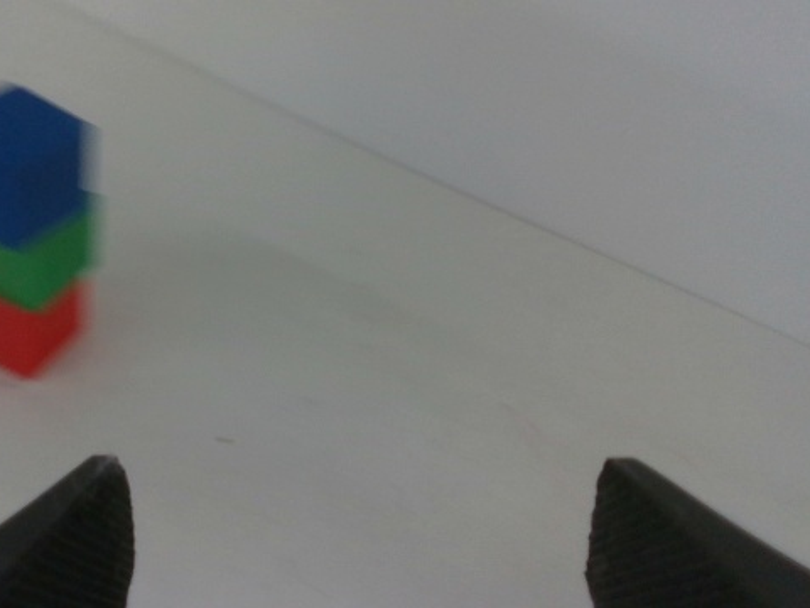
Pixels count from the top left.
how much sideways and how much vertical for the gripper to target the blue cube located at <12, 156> Left by 5.8 in and up by 0.5 in
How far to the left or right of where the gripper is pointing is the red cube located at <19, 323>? Left by 6.8 in
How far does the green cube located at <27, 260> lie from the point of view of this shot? 15.0 in
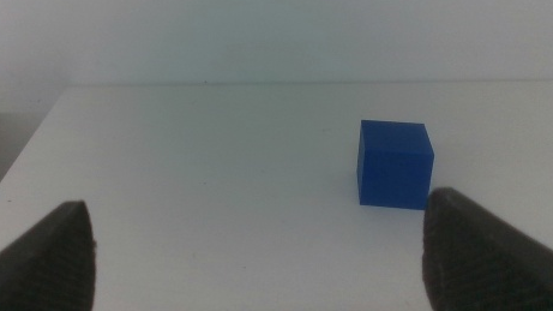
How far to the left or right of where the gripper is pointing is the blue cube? Right by 4.3 in
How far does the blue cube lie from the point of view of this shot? 16.1 in
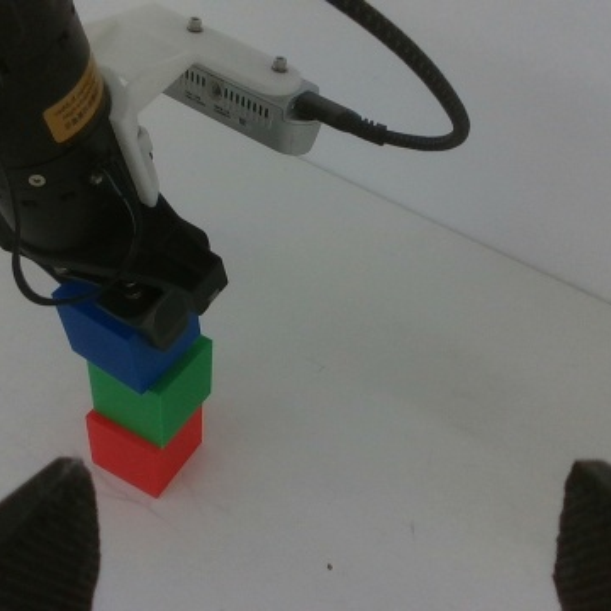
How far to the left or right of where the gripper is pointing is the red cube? Left by 3.8 in
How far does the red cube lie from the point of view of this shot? 18.2 in
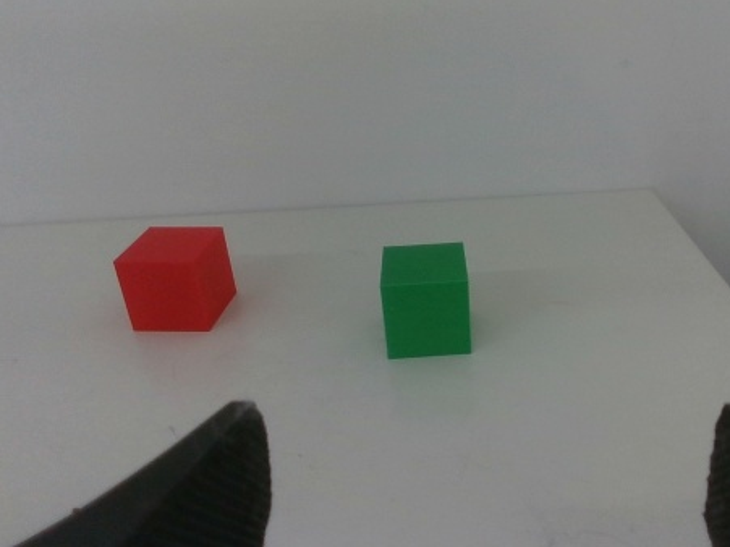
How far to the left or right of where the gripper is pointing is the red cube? Left by 7.2 in
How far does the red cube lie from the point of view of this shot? 18.2 in
